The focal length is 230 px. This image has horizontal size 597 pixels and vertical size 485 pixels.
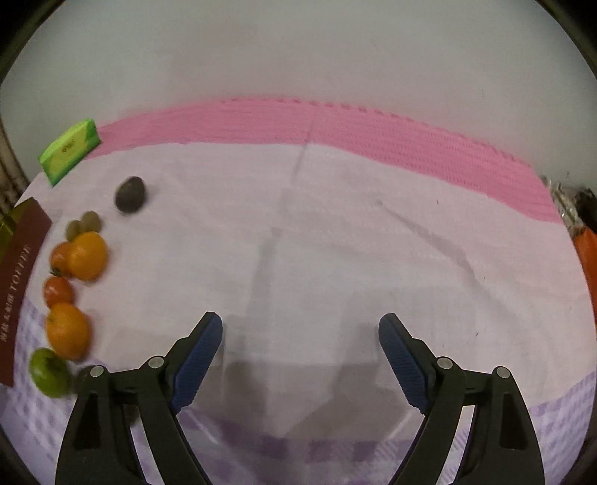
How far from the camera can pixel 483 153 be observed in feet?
0.834

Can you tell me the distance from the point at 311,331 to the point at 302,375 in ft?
0.081

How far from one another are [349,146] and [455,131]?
236mm

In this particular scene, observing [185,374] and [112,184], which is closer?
[185,374]

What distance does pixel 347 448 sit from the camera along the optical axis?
83 millimetres

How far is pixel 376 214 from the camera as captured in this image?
0.167 metres

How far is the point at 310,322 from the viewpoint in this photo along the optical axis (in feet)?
0.396

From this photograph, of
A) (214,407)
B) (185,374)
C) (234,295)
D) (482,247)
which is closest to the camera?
(185,374)

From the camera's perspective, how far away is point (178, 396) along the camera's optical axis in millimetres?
59

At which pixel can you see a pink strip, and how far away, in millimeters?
(336, 127), 247 millimeters

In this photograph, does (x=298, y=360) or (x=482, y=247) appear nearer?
(x=298, y=360)

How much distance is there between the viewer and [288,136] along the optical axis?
231 mm

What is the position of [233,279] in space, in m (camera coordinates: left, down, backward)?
(0.040, 0.015, -0.135)

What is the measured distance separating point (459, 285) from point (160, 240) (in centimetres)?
22.2

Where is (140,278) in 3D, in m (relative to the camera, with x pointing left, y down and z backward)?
(0.111, 0.017, -0.133)

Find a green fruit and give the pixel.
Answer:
(49, 371)

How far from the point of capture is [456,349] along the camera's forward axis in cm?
11.0

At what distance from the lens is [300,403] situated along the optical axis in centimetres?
9.7

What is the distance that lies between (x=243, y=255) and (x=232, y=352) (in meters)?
0.061
